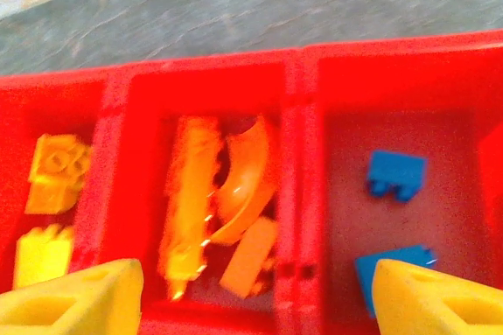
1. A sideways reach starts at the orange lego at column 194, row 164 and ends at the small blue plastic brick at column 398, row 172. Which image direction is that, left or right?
right
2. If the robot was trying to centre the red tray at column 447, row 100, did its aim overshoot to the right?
no
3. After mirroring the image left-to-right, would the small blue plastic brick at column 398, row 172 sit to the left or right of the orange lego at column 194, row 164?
left
